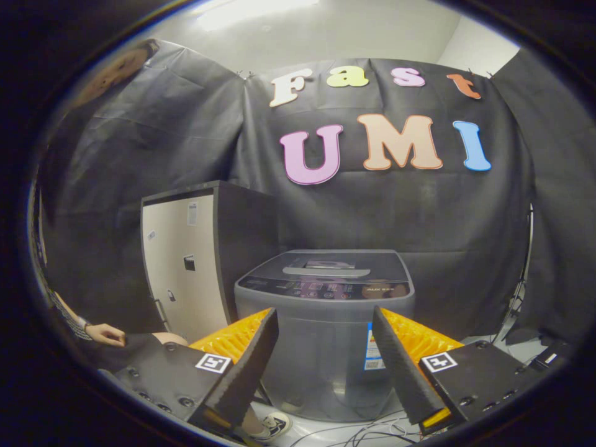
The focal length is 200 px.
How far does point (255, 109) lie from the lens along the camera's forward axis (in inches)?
37.39

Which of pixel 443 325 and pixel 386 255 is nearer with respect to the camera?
pixel 386 255

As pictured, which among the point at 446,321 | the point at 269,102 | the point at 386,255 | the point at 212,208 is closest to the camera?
the point at 212,208

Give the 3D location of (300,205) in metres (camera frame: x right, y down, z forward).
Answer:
(0.008, -0.087, 0.874)

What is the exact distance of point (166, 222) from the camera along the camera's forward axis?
0.463m

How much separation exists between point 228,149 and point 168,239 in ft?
2.106

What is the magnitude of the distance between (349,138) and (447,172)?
0.435 metres

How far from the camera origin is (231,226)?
45.8cm

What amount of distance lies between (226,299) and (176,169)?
2.111 feet

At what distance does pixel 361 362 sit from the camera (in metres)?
0.320

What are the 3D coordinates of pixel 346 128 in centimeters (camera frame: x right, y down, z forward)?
(18.8, -46.6, 75.6)

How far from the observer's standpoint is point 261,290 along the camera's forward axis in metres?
0.400

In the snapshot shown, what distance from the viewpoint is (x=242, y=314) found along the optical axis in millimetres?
423

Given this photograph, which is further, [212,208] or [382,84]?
[382,84]

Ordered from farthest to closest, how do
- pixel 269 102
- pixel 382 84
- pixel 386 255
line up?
pixel 269 102 > pixel 382 84 > pixel 386 255

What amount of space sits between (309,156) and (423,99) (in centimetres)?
64.0

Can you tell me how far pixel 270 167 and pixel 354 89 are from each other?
607 millimetres

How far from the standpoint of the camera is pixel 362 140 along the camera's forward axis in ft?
2.402

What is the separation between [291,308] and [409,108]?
95.6cm

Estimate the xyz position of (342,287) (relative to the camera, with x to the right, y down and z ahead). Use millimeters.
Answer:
(86, 146, 381)

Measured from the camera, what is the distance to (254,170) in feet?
3.112

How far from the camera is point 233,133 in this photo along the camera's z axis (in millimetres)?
908

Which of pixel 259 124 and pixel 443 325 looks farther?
pixel 259 124
